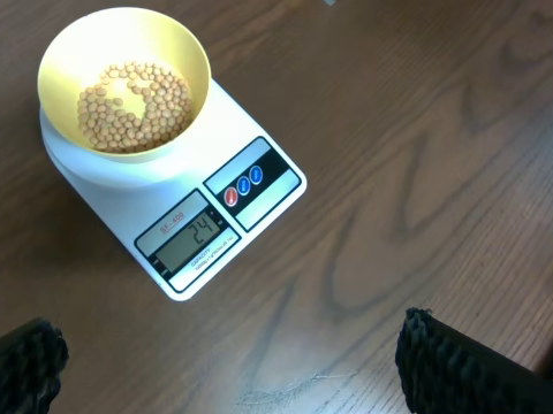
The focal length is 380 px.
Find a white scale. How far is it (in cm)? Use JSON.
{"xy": [187, 205], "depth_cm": 30.3}
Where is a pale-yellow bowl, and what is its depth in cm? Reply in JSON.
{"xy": [118, 35], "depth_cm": 28.7}
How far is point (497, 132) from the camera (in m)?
0.372
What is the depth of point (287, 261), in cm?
31.8
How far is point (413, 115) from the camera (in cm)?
36.9
